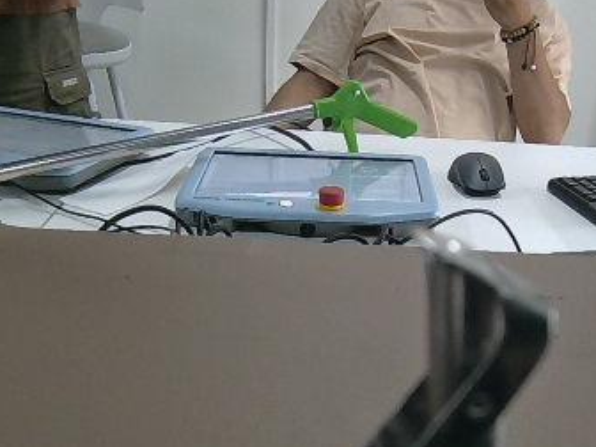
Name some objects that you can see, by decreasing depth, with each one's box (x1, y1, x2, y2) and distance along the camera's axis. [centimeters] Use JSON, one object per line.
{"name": "black computer mouse", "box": [447, 153, 506, 197], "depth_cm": 109.0}
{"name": "green reacher grabber", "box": [314, 80, 417, 153], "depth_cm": 108.6}

